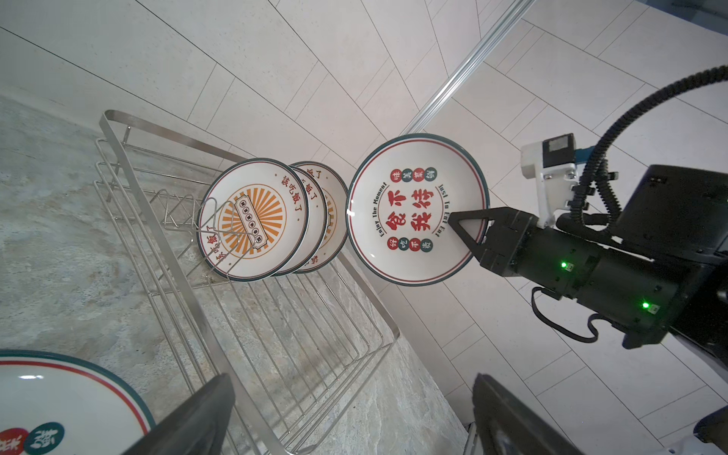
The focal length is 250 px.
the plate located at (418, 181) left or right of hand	Right.
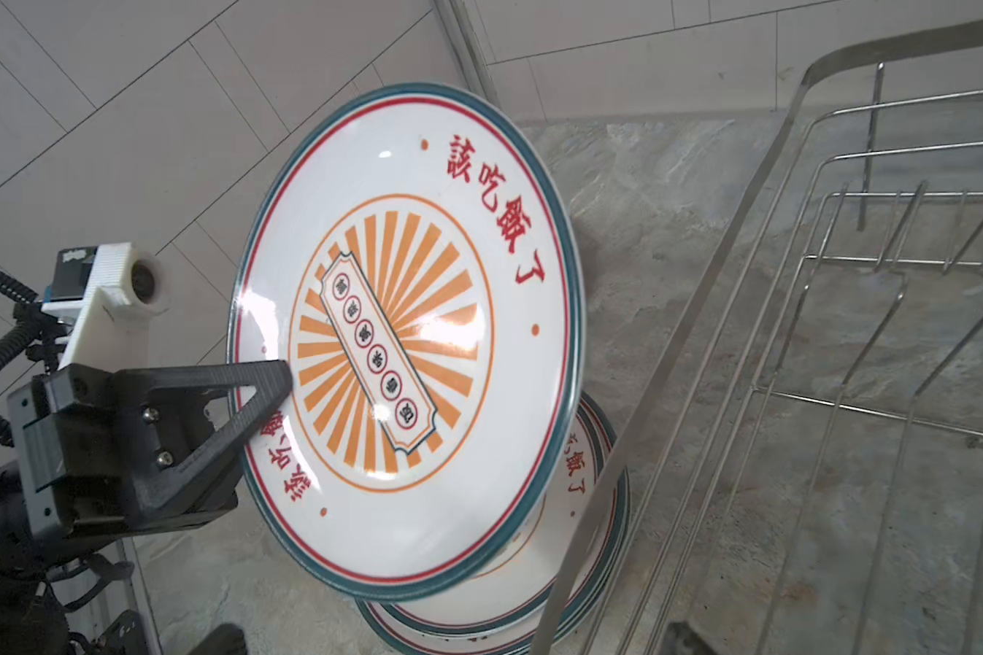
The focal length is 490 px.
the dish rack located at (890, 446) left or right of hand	Right.
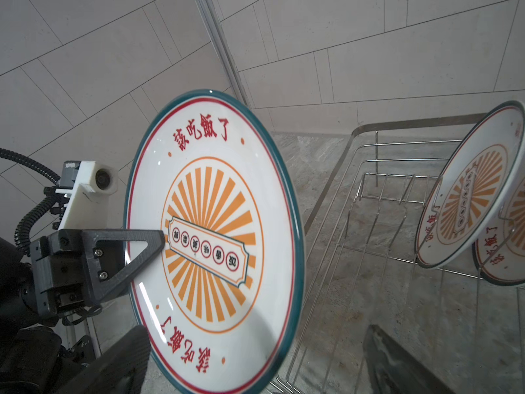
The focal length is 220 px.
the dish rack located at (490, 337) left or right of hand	Right.
